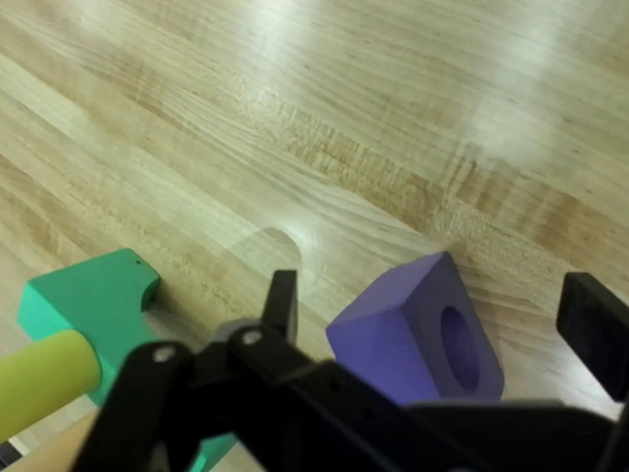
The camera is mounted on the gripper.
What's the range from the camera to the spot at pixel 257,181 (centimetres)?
Approximately 28.9 centimetres.
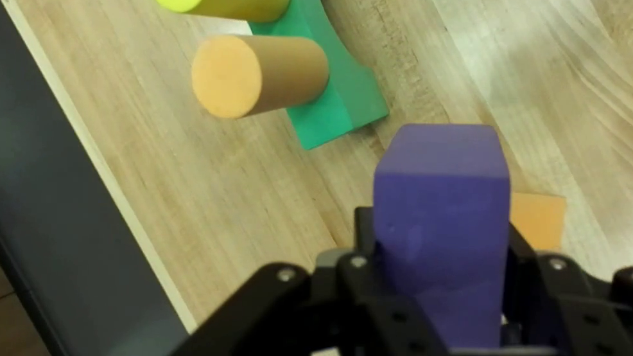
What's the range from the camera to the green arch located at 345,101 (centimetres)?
Approximately 28.2 centimetres.
